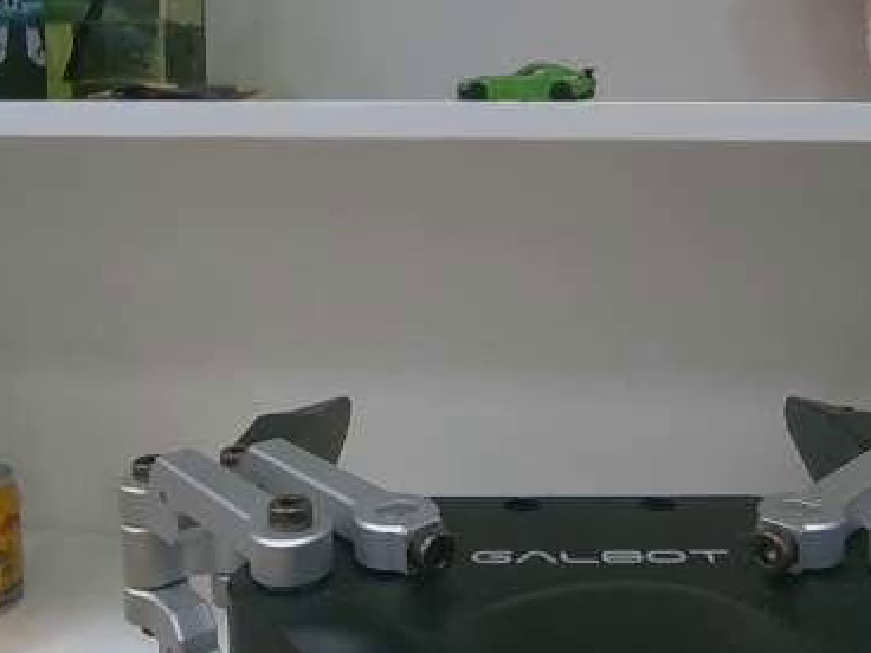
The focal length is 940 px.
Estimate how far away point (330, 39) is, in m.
0.699
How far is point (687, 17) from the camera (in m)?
0.669
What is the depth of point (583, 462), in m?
0.707
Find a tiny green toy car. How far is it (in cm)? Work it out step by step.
Pixel: (524, 83)
Edges: (462, 81), (595, 81)
Size in the image = 595 - 462 = 133 px
True size ≈ 7.8 cm
Depth = focal length * true size / size in the image = 940 * 7.8 / 133 = 55.1 cm
